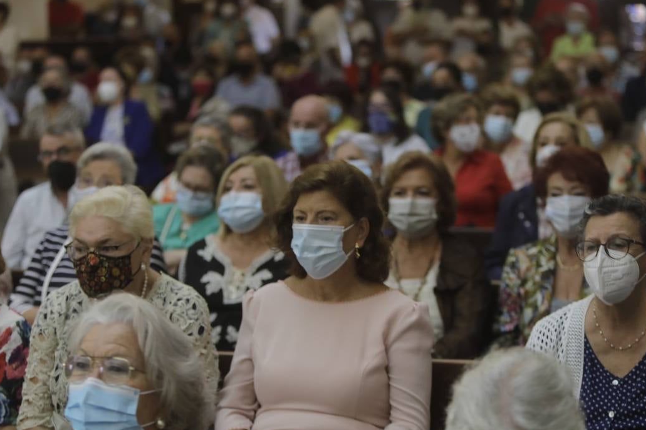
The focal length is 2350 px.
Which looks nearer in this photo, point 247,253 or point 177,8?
point 247,253

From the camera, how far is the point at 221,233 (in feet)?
31.3

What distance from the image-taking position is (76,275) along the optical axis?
754cm

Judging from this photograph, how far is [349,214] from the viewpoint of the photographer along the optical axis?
7.26 meters

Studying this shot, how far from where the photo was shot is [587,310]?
669cm

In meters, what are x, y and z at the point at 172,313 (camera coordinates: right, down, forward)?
(-0.46, 0.30, 7.19)

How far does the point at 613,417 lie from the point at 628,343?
269 mm

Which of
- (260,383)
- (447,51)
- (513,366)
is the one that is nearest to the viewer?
(513,366)

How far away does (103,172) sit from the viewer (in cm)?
1056

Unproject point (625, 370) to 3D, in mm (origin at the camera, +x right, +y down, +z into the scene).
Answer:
(821, 422, 6377)

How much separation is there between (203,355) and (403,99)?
11291 millimetres

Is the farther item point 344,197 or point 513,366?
point 344,197

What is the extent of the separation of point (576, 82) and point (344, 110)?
4373mm

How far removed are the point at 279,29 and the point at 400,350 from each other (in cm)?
2621

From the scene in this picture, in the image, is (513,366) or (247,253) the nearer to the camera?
(513,366)

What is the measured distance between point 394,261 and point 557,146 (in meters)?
2.14

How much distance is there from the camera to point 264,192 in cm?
963

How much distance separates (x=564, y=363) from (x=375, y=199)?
1.14 m

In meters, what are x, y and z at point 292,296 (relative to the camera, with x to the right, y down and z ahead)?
(-0.09, 0.25, 7.19)

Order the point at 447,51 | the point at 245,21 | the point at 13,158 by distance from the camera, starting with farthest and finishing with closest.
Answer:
1. the point at 245,21
2. the point at 447,51
3. the point at 13,158

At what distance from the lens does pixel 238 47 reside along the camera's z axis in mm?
23003

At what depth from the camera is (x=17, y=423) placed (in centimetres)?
705

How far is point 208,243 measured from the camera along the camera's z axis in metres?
9.36
